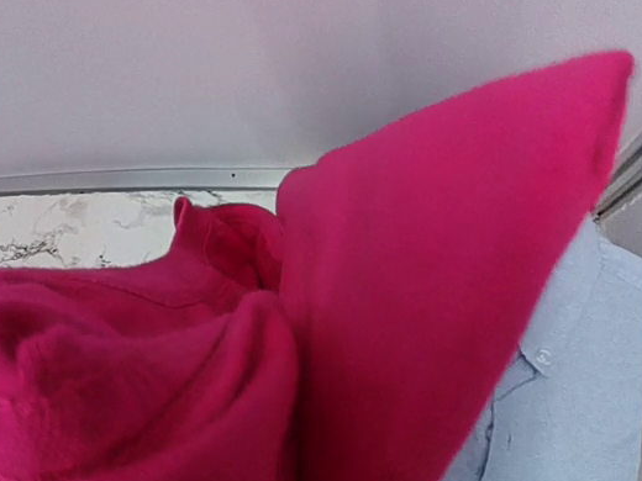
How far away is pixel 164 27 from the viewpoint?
242 mm

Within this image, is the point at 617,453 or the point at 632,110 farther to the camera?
the point at 632,110

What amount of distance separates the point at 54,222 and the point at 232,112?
0.815 ft

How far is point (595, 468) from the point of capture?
232 mm

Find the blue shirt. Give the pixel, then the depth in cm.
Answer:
[577, 397], 24.5 cm

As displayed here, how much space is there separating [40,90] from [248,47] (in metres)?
0.192

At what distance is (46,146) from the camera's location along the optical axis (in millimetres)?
377

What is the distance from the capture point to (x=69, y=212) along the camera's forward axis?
410 millimetres

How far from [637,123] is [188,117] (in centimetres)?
38.3

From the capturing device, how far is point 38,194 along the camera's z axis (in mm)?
423

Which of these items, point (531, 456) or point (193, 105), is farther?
point (193, 105)

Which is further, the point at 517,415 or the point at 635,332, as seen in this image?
the point at 635,332

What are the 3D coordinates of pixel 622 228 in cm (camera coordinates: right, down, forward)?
(31.0, -1.5, 36.2)

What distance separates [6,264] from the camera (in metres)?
0.396

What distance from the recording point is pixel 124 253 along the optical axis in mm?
389

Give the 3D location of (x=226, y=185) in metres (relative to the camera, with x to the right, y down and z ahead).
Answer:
(-0.091, -0.054, 0.405)

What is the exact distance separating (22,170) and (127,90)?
0.244 meters

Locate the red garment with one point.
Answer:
(274, 374)

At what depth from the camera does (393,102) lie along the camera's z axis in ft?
1.016
